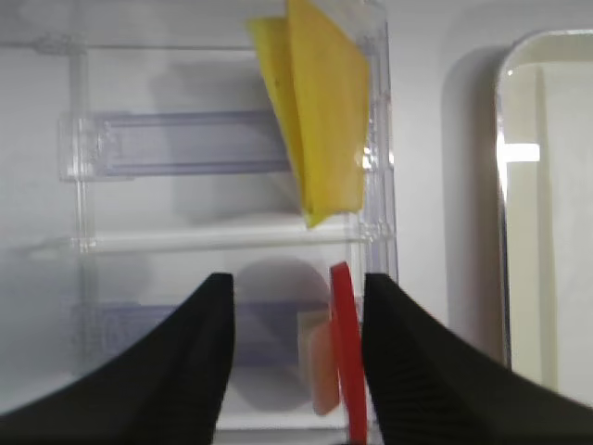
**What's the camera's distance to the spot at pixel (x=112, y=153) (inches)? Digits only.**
10.5

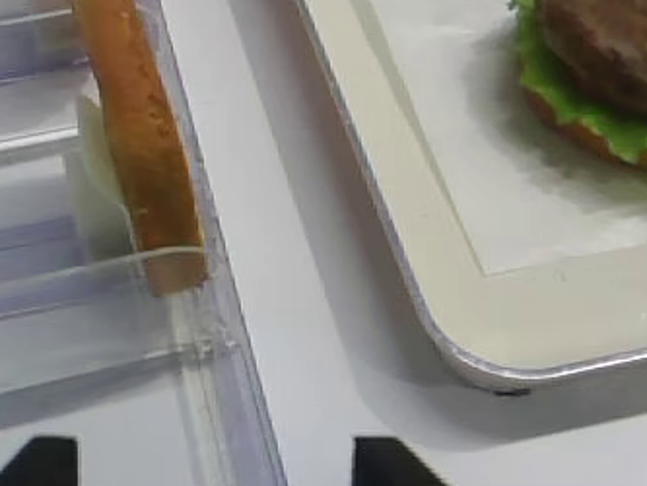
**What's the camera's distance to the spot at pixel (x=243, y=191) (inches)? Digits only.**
14.0

